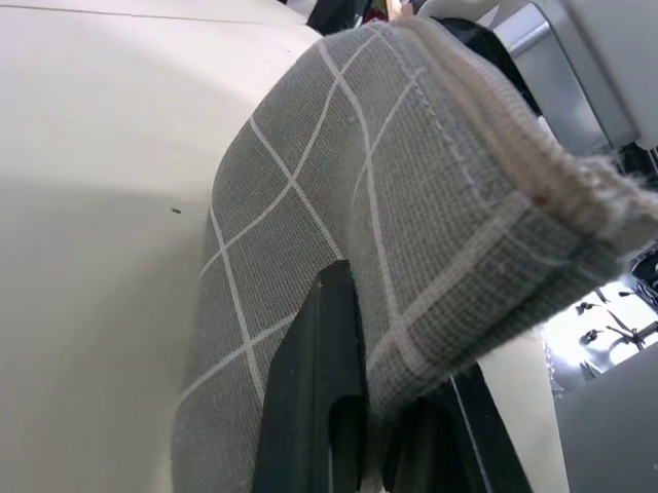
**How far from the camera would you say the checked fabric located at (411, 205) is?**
6.5 centimeters

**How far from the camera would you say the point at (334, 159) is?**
10.8 centimeters

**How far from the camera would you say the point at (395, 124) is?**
7.8 centimeters

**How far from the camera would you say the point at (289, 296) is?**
10.1 centimeters

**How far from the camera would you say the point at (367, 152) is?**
8.6 centimeters

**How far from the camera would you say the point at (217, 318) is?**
11.8 centimeters

